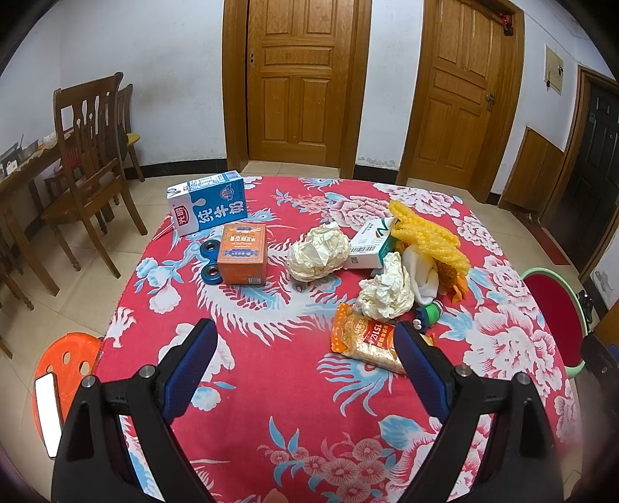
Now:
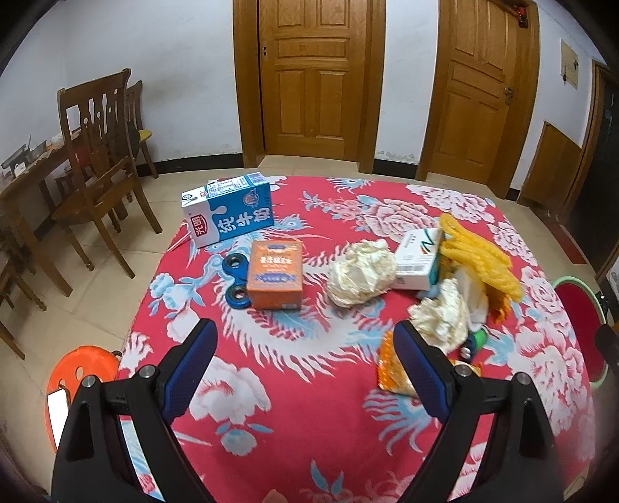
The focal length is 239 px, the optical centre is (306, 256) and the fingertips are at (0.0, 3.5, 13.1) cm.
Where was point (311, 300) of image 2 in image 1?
[274, 277]
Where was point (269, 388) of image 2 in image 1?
[234, 350]
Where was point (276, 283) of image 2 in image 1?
[241, 257]
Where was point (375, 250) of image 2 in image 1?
[327, 231]
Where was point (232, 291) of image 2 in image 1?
[206, 270]
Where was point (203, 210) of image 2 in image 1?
[185, 202]
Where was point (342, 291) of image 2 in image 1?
[299, 266]
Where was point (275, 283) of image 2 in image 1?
[241, 256]
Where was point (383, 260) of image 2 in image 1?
[334, 238]
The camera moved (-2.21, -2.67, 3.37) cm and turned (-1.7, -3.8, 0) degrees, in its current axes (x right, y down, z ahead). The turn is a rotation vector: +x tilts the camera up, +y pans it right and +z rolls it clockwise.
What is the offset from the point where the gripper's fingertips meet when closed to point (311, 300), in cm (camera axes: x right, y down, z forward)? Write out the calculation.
Match in image 1: (274, 277)
Lens distortion: small
Without the rotation = (274, 277) rotated by (1.7, 3.8, 0) degrees = (290, 270)
Parallax in y = 270 − 300 = -30 px
Pixels from centre = 270 − 256 = 14 px
Depth = (focal length × move down − pixels from centre × move ahead) ÷ parallax = (239 × (-2.67) − 14 × 3.37) ÷ (-30) = (-638.13 − 47.18) ÷ (-30) = -685.31 ÷ (-30) = 22.8 cm
Right of the camera = (x − centre x) × depth ÷ focal length = (311 − 306) × 22.8 ÷ 239 = 0.5 cm
Down from the camera = (y − centre y) × depth ÷ focal length = (300 − 256) × 22.8 ÷ 239 = 4.2 cm
From the fingertips = (right, down, depth) − fingertips = (0.5, 4.2, 22.8) − (0.0, 3.5, 13.1) = (0.5, 0.7, 9.7) cm
Would the fingertips close on that exact spot? no
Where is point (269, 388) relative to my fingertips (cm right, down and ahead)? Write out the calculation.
Match in image 1: (234, 350)
Lens distortion: too large to triangulate
Depth ≈ 16.6 cm
Right of the camera ≈ -3.0 cm
Down from the camera ≈ 10.4 cm
From the fingertips = (right, down, depth) − fingertips = (-3.0, 10.4, 16.6) − (0.0, 3.5, 13.1) = (-3.0, 6.9, 3.5) cm
Would the fingertips close on that exact spot? no
